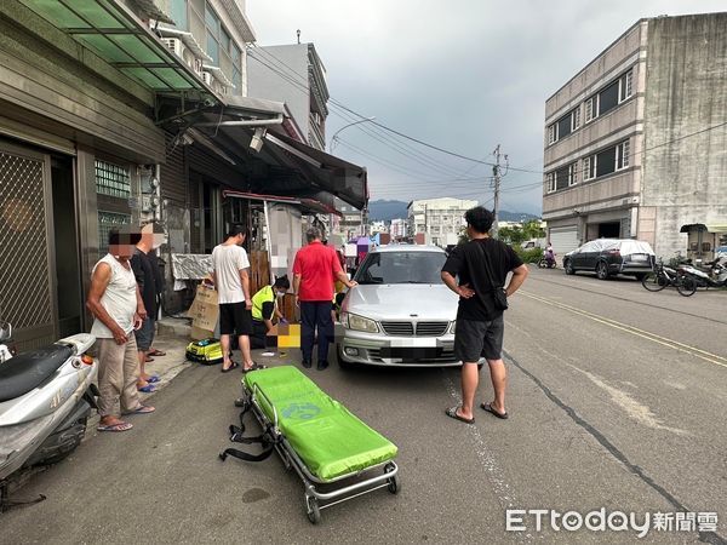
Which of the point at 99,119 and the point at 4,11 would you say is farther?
the point at 99,119

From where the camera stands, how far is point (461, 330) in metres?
4.02

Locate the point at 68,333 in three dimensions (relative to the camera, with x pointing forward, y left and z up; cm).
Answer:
(605, 412, -85)

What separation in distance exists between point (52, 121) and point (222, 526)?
5.00 m

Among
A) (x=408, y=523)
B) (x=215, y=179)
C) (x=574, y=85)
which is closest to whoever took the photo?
(x=408, y=523)

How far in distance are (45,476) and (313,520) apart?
6.66 ft

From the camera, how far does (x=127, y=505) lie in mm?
2713

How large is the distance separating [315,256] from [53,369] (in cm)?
314

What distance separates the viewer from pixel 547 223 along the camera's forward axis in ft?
125

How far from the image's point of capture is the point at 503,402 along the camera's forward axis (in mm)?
4039

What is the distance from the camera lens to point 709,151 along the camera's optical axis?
2338 centimetres

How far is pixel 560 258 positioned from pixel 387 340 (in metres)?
34.4

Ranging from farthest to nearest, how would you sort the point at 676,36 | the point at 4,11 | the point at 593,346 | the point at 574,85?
the point at 574,85 → the point at 676,36 → the point at 593,346 → the point at 4,11

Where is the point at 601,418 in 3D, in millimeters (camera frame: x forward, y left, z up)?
(4016, -2206, -1353)

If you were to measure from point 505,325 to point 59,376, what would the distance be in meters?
7.40

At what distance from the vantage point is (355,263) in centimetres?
1385

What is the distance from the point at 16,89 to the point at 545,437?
608cm

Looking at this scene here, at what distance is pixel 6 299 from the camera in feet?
16.1

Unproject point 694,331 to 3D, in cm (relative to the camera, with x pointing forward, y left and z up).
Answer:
(797, -609, -108)

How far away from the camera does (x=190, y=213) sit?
33.2ft

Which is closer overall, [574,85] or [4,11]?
[4,11]

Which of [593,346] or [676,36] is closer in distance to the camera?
[593,346]

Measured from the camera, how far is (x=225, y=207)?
12.5 metres
